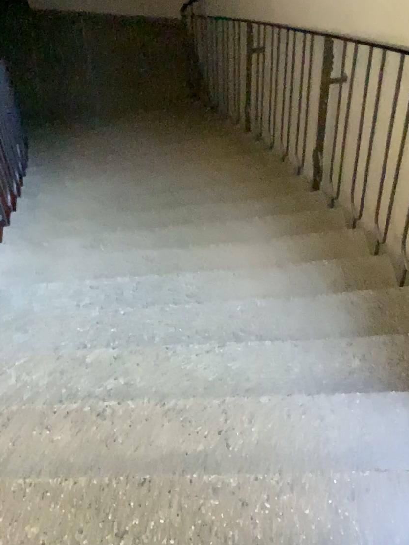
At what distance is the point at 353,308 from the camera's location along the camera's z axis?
2.64 m

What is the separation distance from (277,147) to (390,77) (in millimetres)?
1961

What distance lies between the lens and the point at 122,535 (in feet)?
5.14

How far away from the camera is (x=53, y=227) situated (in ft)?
12.3

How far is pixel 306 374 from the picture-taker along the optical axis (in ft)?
7.23

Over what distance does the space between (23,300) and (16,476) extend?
3.65 feet

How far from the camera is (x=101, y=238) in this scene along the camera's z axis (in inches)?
140

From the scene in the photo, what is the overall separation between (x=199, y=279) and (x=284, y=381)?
0.89 metres

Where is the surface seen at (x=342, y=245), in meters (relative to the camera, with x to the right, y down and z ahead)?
(0.57, -0.11, 3.27)

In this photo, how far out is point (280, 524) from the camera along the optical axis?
61.9 inches

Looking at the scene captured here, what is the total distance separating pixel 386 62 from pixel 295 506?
197 cm

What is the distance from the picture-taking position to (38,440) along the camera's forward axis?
1.93 metres

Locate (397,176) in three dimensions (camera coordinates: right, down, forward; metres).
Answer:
(0.69, -0.34, 2.83)

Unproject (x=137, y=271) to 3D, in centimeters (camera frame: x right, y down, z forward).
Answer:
(-27, 0, 309)

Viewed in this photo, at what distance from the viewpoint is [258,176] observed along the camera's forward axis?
15.0 feet

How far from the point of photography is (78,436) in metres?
1.94
